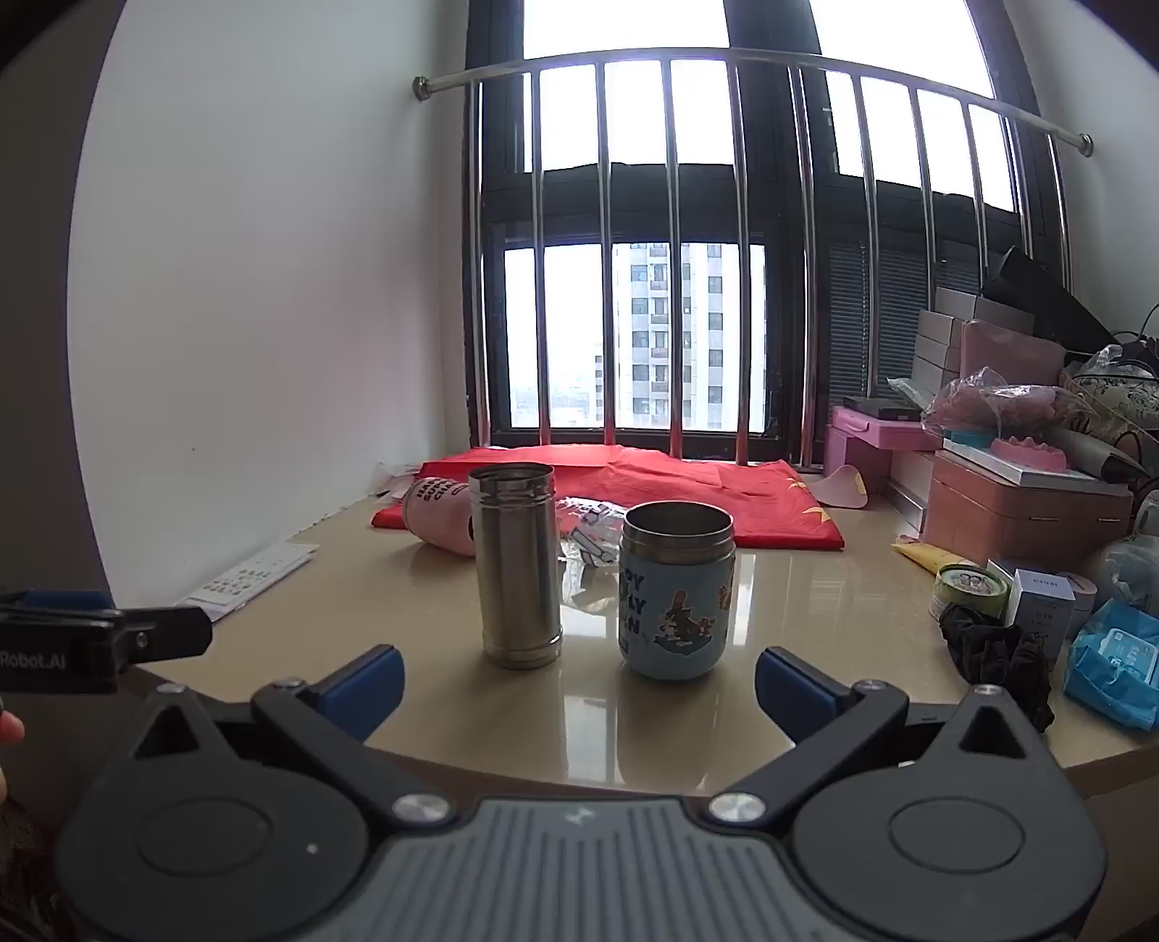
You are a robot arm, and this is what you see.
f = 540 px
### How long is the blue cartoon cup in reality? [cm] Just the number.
13.4

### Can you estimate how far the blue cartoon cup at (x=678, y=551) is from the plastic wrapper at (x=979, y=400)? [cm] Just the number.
49.7

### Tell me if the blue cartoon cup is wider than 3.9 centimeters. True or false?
true

